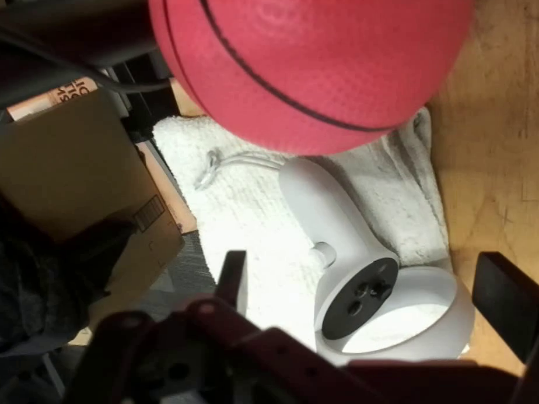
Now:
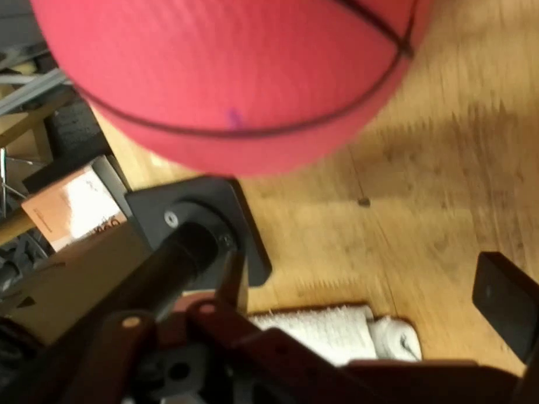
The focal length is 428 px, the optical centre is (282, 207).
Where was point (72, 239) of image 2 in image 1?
[35, 110]
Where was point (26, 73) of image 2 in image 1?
out of view
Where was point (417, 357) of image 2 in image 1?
[424, 147]
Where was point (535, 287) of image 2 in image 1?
on the gripper
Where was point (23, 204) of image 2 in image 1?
out of view
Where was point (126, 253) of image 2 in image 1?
[95, 123]
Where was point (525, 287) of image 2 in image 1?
on the gripper
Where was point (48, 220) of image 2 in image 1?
hidden
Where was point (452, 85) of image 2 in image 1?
out of view
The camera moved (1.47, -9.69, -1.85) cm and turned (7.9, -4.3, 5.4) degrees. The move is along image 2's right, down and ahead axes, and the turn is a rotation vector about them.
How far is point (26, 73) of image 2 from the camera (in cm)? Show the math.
In image 1: out of view, so can't triangulate
Estimated depth ~ 135.5 cm
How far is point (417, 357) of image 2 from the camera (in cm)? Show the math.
In image 1: (424, 147)
Lens distortion: small
Without the rotation = (424, 147) rotated by (-7.9, 4.3, -5.4) degrees = (455, 191)
Parallax in y = 191 - 357 = -166 px
Pixels from centre = 191 - 207 = -16 px
Depth = (focal length * move down - pixels from centre * move ahead) / parallax = (428 * (-9.69) - (-16) * (-1.85)) / (-166) = (-4147.32 - 29.6) / (-166) = -4176.92 / (-166) = 25.2 cm
